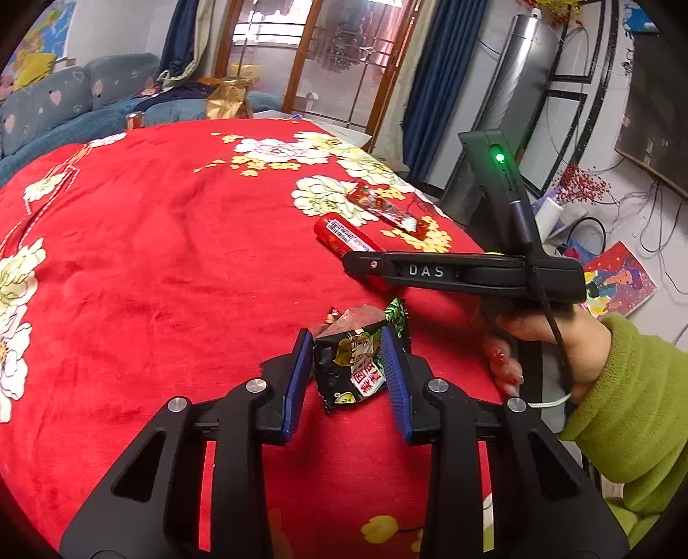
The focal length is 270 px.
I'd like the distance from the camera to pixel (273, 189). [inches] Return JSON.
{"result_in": 11.7}

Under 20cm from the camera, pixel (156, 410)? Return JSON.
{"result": true}

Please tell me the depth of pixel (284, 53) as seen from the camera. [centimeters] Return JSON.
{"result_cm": 173.0}

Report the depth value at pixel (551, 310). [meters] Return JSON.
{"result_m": 0.115}

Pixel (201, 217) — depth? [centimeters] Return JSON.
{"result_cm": 22.6}

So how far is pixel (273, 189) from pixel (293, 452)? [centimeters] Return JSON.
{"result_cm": 27.4}

